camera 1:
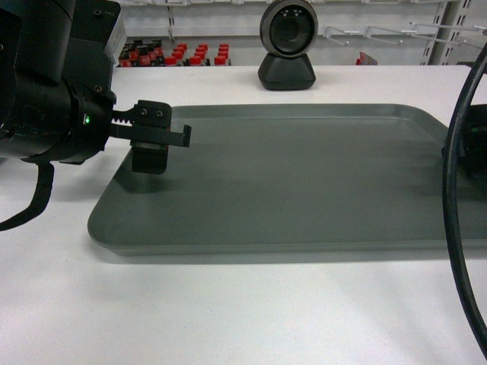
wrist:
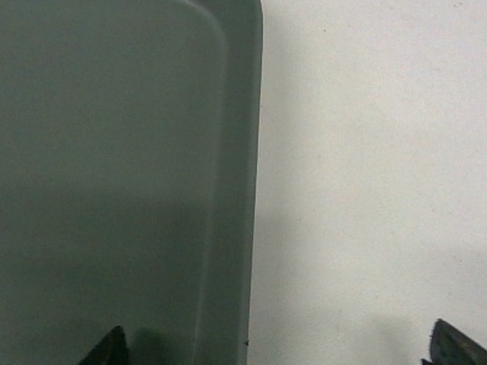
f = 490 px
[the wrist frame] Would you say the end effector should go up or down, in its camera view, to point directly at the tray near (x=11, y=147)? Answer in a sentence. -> Judging by the wrist camera, the tool tip reaches alignment with the tray near (x=11, y=147) by moving up.
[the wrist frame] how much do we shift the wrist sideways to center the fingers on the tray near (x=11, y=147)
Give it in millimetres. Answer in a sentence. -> The sideways correction needed to align the end effector with the tray near (x=11, y=147) is 64 mm left.
